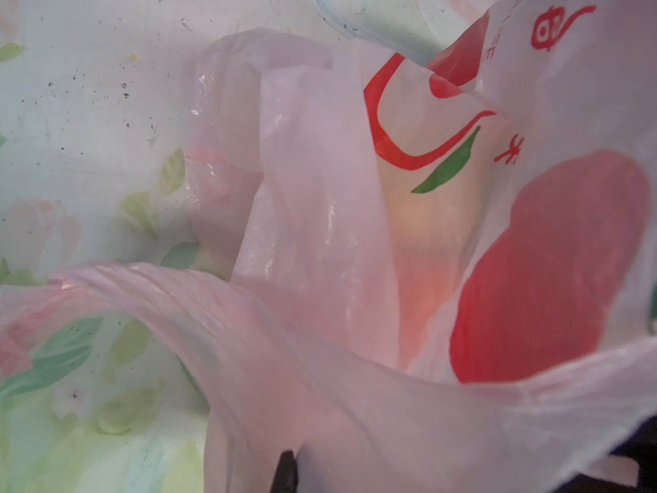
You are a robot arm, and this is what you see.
please estimate depth for the surface at 173,430
About 6.7 in

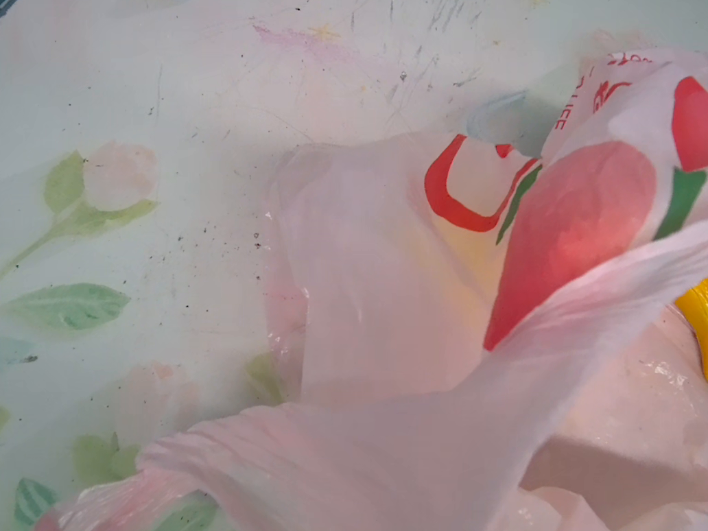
please estimate depth for the surface at 129,444
About 8.9 in

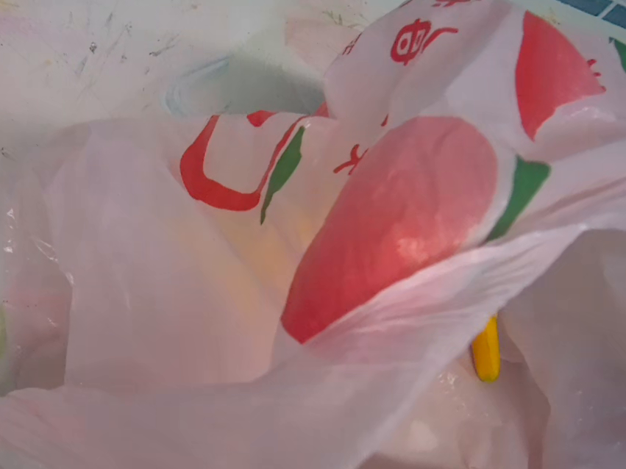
please estimate depth for the surface at 50,289
About 9.3 in

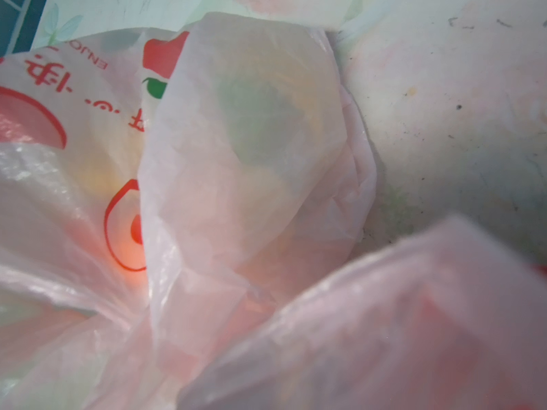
please estimate depth for the surface at 166,18
About 11.7 in

